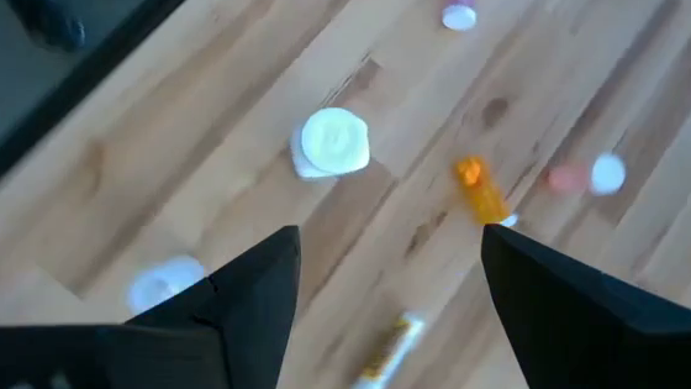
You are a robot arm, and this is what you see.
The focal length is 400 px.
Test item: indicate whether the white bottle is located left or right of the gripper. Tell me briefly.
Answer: Looks like left.
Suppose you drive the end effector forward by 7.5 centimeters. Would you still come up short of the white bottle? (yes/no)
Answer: Yes.
